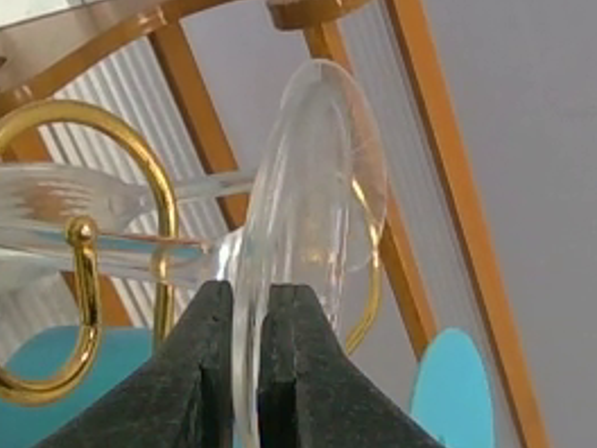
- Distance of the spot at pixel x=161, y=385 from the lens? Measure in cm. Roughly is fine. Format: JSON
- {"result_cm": 10}
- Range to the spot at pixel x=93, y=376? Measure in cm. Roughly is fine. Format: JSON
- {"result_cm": 33}
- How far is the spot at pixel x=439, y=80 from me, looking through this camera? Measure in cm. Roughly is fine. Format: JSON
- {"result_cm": 43}
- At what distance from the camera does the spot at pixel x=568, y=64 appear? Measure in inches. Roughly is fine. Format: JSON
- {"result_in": 22}
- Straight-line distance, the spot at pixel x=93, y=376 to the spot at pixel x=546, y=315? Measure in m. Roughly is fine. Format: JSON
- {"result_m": 0.41}
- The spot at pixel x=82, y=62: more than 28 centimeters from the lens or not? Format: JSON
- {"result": true}
